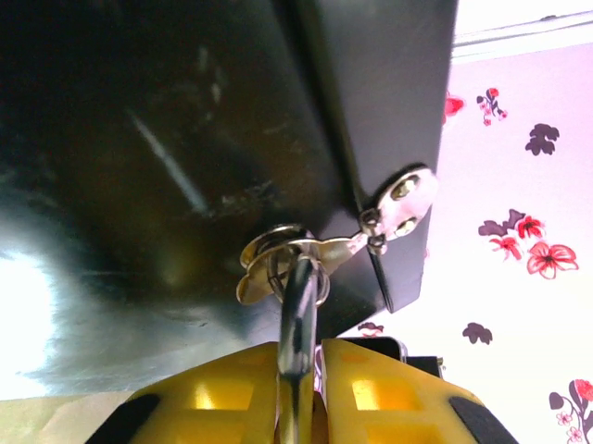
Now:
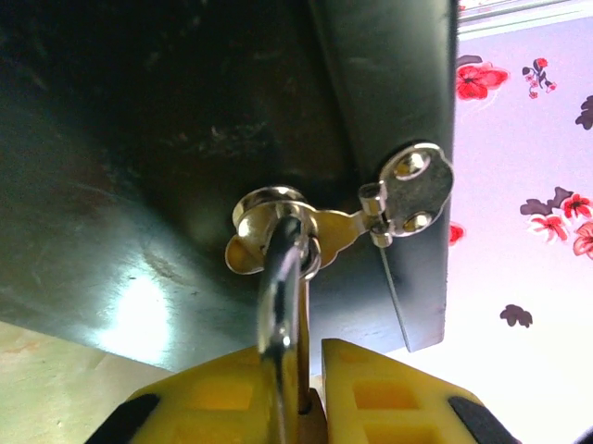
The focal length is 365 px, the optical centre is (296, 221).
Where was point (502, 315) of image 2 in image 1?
[464, 333]
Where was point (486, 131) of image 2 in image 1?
[446, 156]
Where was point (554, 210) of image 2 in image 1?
[509, 231]
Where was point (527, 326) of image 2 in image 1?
[488, 342]
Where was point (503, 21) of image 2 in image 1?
[458, 53]
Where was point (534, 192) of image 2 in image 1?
[490, 214]
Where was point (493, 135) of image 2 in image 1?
[452, 159]
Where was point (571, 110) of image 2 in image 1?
[521, 137]
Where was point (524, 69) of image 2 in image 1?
[478, 98]
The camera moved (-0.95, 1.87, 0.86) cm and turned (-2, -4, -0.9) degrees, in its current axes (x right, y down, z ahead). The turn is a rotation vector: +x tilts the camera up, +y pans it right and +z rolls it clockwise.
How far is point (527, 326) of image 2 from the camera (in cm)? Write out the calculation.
Match in image 1: (488, 342)
Lens distortion: small
Without the rotation = (488, 342) rotated by (2, 4, 0.9) degrees = (517, 336)
Shift in x = 517 - 527 = -10 px
Pixels from centre = 517 - 296 = 221 px
Depth = (focal length × move right - pixels from centre × move ahead) / shift = (365 × (-0.95) - 221 × 0.86) / (-10) = (-346.75 - 190.06) / (-10) = -536.81 / (-10) = 53.7 cm
